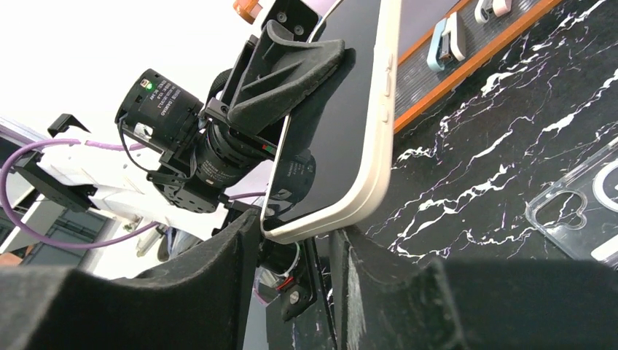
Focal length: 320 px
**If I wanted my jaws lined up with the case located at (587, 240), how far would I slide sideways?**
right by 23.2 centimetres

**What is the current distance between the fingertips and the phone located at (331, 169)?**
~4.1 centimetres

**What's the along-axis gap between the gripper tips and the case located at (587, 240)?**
~3.8 centimetres

